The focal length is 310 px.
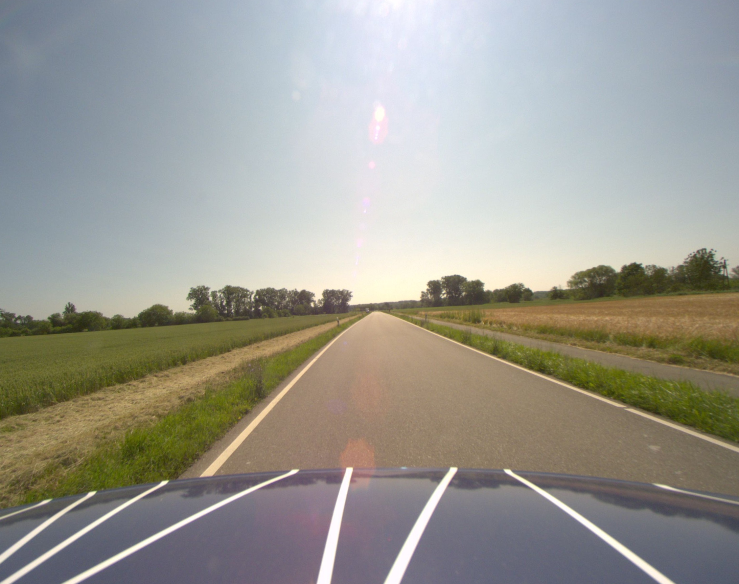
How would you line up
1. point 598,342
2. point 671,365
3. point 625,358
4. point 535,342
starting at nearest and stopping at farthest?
point 671,365, point 625,358, point 598,342, point 535,342

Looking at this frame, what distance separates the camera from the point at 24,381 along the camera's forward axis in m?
9.71

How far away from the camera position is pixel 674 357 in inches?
365

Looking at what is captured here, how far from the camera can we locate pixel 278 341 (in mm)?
23814

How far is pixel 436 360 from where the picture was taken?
32.0ft

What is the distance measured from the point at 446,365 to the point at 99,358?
18.7 metres

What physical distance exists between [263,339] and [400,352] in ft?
54.5

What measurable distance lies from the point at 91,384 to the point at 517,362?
1345 centimetres

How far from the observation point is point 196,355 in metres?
15.6

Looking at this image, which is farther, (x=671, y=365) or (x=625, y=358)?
(x=625, y=358)

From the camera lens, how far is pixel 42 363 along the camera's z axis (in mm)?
15425

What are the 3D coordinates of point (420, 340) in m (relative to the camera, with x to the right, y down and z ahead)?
(2.48, 2.46, 15.44)

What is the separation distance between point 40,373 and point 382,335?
1563cm

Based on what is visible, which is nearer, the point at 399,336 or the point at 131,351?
the point at 399,336

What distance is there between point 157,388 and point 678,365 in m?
15.3

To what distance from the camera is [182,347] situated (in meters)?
17.8

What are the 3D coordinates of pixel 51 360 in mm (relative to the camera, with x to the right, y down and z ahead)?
(-18677, 3997, 16598)

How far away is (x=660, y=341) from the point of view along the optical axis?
414 inches

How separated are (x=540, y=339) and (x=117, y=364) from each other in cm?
1854

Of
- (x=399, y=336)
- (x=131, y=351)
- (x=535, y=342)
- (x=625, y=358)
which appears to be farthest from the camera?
(x=131, y=351)

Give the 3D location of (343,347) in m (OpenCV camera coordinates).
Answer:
(-1.21, 2.46, 13.41)

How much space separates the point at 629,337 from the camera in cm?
1171

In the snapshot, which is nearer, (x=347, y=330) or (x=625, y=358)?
(x=625, y=358)
